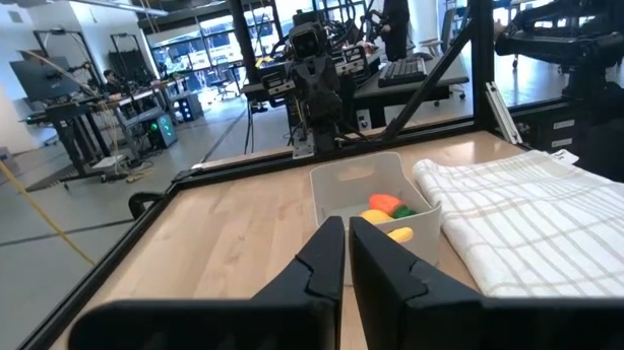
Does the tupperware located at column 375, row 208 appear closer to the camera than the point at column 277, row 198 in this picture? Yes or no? yes
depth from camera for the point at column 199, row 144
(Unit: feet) 15.1 ft
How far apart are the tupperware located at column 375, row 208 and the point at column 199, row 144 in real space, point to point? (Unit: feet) 14.7 ft
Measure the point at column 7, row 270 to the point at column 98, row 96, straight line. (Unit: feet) 7.1 ft
